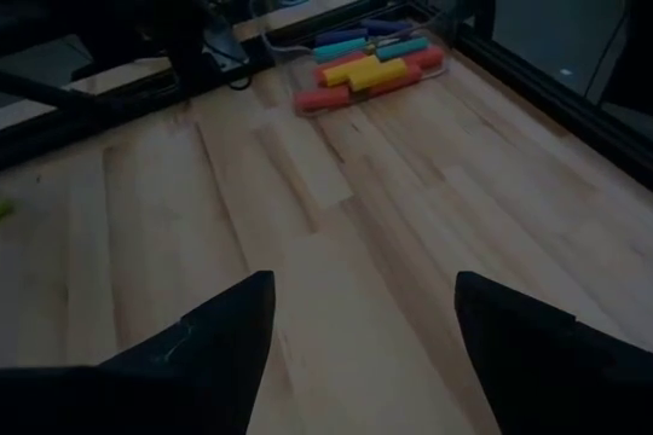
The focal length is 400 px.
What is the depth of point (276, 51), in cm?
62.4
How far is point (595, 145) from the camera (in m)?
0.42
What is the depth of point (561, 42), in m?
1.99
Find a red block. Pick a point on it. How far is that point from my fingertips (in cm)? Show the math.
Where the fingertips would meet: at (369, 286), depth ≈ 10.9 cm
Red block: at (331, 97), depth ≈ 52.5 cm
Forward = object depth - fingertip depth = 52.5 - 10.9 = 41.6 cm
Right of the fingertips ≈ -0.9 cm
Down from the fingertips ≈ -18.1 cm
Total distance = √(forward² + right² + down²) = √(41.6² + (-0.9)² + (-18.1)²) = 45.4 cm
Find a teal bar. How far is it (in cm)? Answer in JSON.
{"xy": [396, 50], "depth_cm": 54.6}
